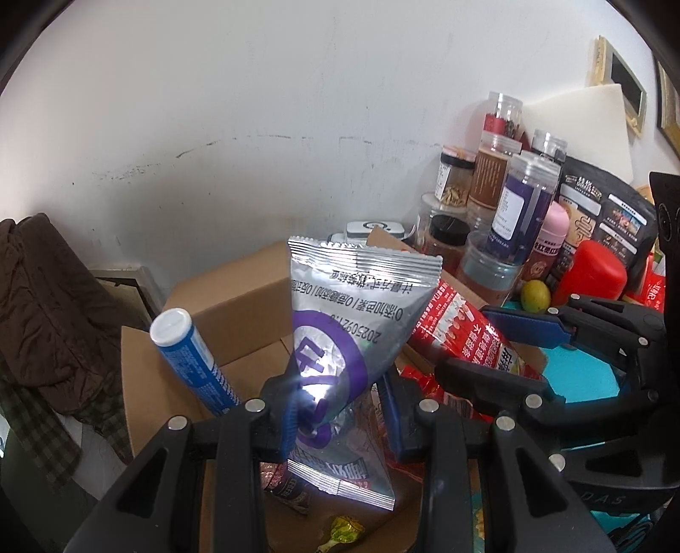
### i need the depth for the surface at x=239, y=167
Options: 15.9in | 9.9in | 6.2in | 3.9in
15.9in

### What distance separates the white cap at x=171, y=326 from the camera?
Options: 5.0in | 8.4in
5.0in

### At what distance from the camera does the open cardboard box at x=238, y=306 appear?
Options: 33.4in | 17.7in | 9.3in
9.3in

### How far does the camera sit from the pink bottle at x=552, y=242?
Options: 11.7in | 17.4in
11.7in

### Camera-to-surface at x=431, y=296 range?
Options: 5.5in | 3.2in | 9.4in | 1.9in
3.2in

